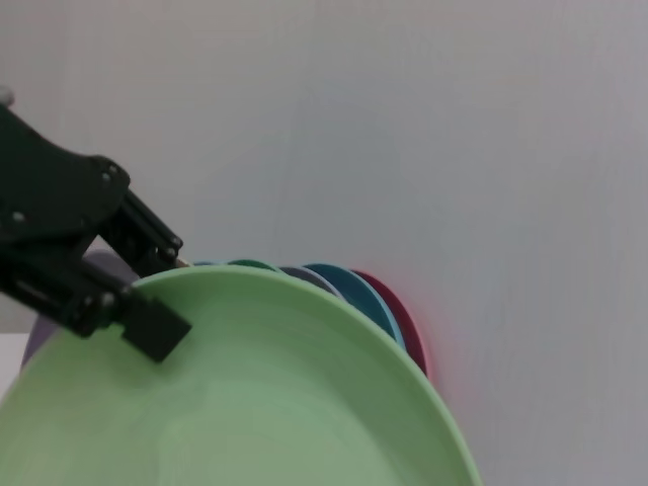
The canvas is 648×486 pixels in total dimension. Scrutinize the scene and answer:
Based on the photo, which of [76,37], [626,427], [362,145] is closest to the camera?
[626,427]

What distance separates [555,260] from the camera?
40.1 centimetres

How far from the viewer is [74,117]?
2.398 ft

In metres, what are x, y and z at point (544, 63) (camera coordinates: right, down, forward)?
(0.138, -0.117, 0.399)

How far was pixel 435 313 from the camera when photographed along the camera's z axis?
0.461 meters

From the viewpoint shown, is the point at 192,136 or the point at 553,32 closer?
the point at 553,32

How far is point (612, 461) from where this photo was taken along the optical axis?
1.231ft

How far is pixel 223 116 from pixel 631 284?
0.413 m

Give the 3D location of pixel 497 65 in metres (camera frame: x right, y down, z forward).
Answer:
(0.114, -0.123, 0.423)

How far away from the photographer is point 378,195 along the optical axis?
1.643 feet

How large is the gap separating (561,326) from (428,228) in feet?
0.394

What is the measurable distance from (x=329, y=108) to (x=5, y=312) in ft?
1.457

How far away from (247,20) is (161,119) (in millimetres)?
149

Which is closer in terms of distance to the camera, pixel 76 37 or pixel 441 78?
pixel 441 78

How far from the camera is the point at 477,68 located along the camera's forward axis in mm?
435

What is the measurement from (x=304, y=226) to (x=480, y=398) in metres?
0.220

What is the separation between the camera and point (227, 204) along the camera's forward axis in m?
0.622

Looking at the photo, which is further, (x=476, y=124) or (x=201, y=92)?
(x=201, y=92)

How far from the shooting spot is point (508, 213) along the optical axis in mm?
422

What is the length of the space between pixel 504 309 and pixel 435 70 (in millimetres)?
183

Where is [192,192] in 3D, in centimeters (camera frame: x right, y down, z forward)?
(-14.5, -5.4, 64.7)

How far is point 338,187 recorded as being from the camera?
0.532m

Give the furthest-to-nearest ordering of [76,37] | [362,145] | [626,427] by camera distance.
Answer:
1. [76,37]
2. [362,145]
3. [626,427]
